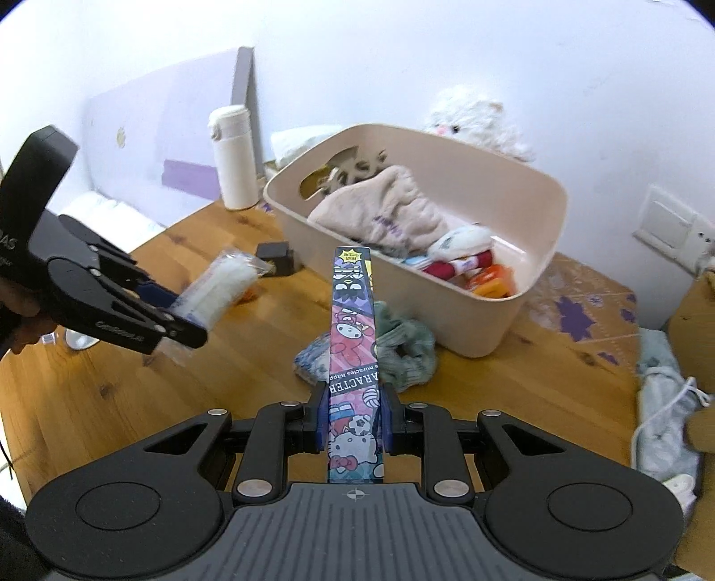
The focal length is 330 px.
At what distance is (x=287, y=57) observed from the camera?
52.8 cm

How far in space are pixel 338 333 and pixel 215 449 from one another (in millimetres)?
86

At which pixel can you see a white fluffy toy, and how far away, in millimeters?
[474, 123], 358 millimeters

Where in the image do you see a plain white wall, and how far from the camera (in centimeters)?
(402,67), 43.8 centimeters

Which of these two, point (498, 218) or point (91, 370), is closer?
point (91, 370)

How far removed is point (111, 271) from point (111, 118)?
132.6cm

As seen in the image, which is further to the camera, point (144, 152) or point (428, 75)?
point (144, 152)

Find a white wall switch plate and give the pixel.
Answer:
(670, 230)

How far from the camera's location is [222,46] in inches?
22.62

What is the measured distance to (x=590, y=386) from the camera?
291mm

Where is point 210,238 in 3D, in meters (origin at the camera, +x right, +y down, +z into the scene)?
(-0.232, -0.116, 0.483)

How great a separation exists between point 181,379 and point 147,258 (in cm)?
26.7

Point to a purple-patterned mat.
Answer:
(581,309)

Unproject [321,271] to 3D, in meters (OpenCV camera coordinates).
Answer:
(-0.041, -0.047, 0.376)

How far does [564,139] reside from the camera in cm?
36.8

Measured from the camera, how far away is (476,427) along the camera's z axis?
8.8 centimetres

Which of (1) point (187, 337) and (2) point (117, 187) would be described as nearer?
(1) point (187, 337)

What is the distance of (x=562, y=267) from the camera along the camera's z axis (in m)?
0.446

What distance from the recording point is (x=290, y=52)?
516mm

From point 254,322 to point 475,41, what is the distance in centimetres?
49.9

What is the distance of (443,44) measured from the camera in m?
0.377
